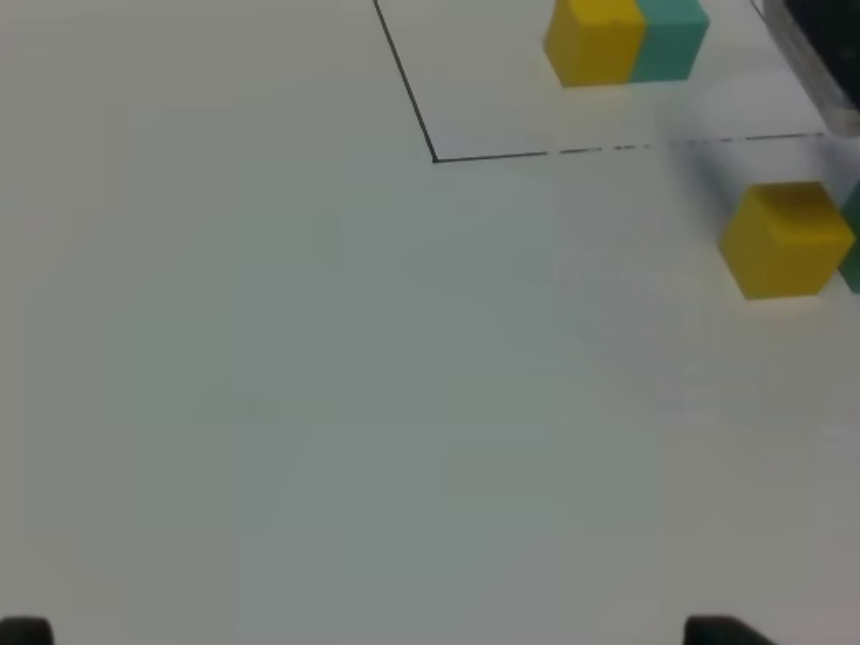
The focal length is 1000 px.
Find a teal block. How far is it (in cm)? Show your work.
Position in the image: (855, 269)
Edge pixels: (855, 188), (855, 292)
Size in pixels = 292 - 188 = 104 px
Physical size ≈ 4.8 cm
Depth = focal length · physical size / size in pixels = 1000 · 4.8 / 104 = 46.2 cm
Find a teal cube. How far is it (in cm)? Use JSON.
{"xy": [685, 32], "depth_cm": 54.9}
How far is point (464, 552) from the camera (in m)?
0.38
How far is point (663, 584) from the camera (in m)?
0.38
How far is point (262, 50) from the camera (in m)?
0.56
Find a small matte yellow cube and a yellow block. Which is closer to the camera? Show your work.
Small matte yellow cube: pixel (784, 241), depth ≈ 45.0 cm
Yellow block: pixel (594, 40), depth ≈ 54.2 cm
Comparison: 45.0 < 54.2
Closer: small matte yellow cube
